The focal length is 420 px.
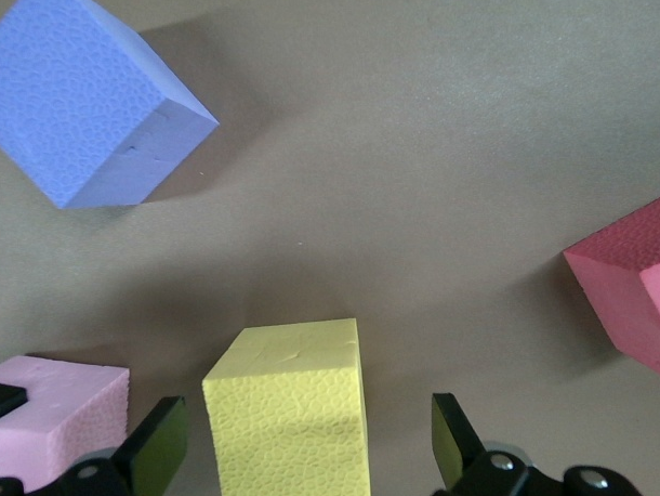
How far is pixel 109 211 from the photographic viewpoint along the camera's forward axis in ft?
0.71

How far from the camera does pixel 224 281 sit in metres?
0.22

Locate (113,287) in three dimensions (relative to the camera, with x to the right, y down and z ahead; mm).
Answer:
(-115, 21, 222)

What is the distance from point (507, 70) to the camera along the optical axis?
19.6 centimetres

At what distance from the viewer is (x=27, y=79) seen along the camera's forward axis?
0.15 m

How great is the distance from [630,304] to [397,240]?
10.3cm

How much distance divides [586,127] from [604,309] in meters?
0.09

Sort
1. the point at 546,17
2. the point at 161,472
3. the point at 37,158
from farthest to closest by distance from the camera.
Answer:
the point at 546,17 → the point at 37,158 → the point at 161,472

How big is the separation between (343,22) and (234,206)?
10.3 centimetres

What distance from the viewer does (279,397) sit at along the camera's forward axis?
160 millimetres

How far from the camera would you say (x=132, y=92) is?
0.15m

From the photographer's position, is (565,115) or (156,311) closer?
(565,115)

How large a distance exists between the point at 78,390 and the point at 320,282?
12.8cm

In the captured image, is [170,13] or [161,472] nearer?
[161,472]

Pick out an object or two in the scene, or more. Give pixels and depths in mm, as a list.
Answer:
- red block (637, 282): 155 mm
- purple block (91, 96): 151 mm
- yellow block (291, 409): 160 mm

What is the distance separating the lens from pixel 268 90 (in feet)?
0.67

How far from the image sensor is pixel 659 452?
216 millimetres

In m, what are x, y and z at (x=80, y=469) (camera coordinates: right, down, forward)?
(-0.062, 0.055, 0.104)
